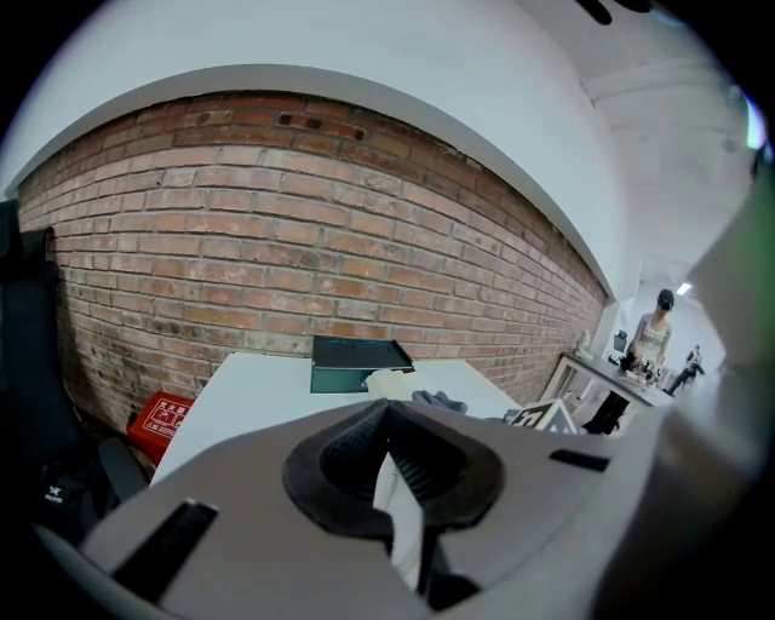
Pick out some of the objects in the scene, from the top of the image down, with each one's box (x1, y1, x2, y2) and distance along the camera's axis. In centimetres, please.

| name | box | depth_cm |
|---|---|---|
| dark green tray box | [311, 337, 413, 394] | 39.1 |
| white table | [153, 352, 519, 483] | 31.8 |

